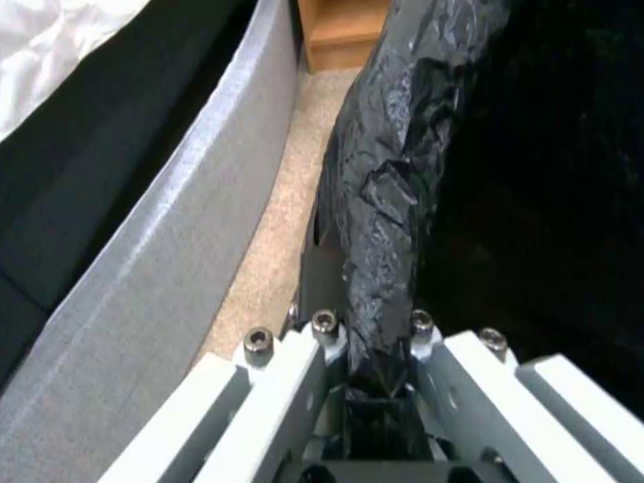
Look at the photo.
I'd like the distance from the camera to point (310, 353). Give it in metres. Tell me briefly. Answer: Along the camera's viewing axis, point (310, 353) is 0.086 metres out.
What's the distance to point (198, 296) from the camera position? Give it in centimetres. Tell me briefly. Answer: Relative to the camera, point (198, 296) sits at a depth of 49.7 centimetres.
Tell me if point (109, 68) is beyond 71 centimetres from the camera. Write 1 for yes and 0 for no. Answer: 0
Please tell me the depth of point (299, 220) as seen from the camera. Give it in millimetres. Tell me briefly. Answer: The estimated depth of point (299, 220) from the camera is 623 millimetres.
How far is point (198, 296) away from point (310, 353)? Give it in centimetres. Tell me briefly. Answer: A straight line from point (198, 296) to point (310, 353) would be 45.1 centimetres long.
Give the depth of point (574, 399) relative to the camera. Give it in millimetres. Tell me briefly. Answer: Seen from the camera, point (574, 399) lies at a depth of 70 millimetres.
